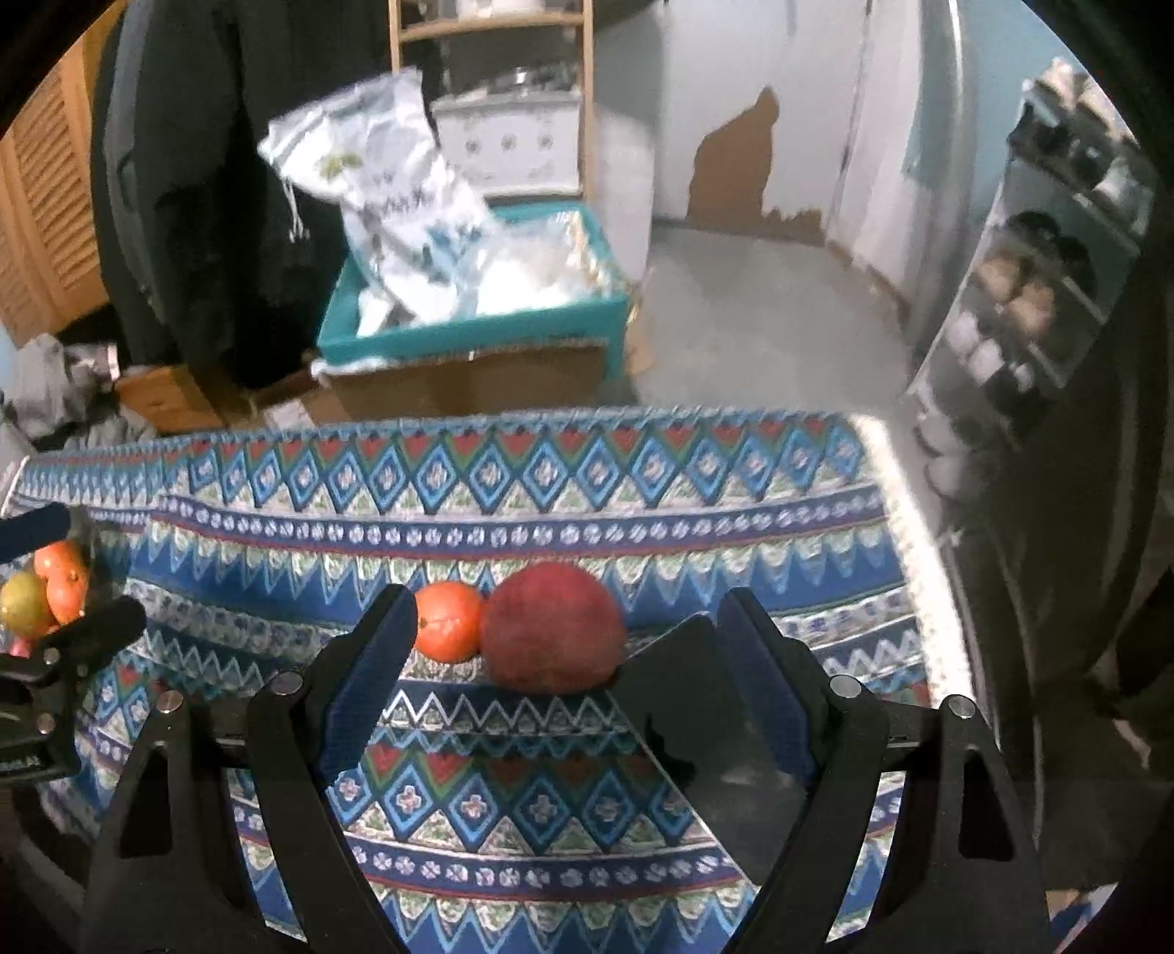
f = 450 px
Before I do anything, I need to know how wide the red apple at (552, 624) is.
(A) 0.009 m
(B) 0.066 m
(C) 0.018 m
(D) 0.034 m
(B)

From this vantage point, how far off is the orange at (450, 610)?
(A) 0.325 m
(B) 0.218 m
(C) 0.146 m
(B)

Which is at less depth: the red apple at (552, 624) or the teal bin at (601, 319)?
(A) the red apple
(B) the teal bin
(A)

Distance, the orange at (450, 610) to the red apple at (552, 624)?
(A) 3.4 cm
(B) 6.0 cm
(B)

